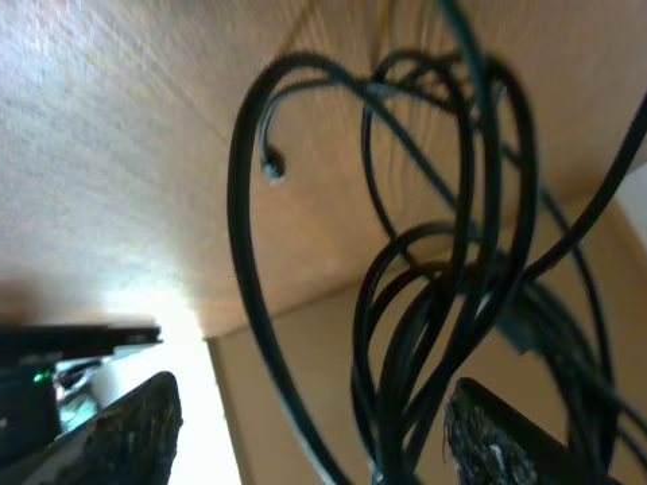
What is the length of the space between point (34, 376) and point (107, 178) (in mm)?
259

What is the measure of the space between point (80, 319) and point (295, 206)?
22.8 centimetres

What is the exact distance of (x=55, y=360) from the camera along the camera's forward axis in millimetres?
371

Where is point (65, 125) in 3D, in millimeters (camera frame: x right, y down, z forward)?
(-87, -39, 147)

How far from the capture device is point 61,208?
196mm

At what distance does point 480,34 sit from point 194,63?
120mm

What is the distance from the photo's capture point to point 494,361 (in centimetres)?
78.8

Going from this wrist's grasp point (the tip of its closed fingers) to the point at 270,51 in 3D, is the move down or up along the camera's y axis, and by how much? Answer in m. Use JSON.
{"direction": "up", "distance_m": 0.099}

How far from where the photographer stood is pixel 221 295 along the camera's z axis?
49.0cm

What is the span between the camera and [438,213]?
0.477 m

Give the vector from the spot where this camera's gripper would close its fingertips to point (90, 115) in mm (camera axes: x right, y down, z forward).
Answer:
(-78, -77, 52)

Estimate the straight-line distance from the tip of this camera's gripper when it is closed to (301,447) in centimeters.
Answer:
84.0

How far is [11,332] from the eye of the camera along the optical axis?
342mm

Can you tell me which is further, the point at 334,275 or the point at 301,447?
the point at 301,447

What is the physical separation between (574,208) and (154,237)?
0.809 metres

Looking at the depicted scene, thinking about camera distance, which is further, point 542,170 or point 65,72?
point 542,170

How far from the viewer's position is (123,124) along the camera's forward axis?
157 millimetres

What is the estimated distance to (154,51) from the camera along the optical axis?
13.1 cm

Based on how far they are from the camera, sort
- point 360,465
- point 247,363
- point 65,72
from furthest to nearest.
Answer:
point 247,363
point 360,465
point 65,72

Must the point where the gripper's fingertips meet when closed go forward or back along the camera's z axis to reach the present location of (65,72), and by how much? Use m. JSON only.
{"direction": "forward", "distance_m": 0.031}

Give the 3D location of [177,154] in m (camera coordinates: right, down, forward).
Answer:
(-0.063, -0.038, 0.187)

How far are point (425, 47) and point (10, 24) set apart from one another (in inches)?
5.56

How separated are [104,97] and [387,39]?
102 millimetres

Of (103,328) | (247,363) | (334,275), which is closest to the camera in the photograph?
(103,328)

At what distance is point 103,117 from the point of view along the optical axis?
0.150 meters

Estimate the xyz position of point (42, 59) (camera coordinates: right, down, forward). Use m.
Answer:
(-0.077, -0.050, 0.120)

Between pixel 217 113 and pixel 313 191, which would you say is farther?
pixel 313 191
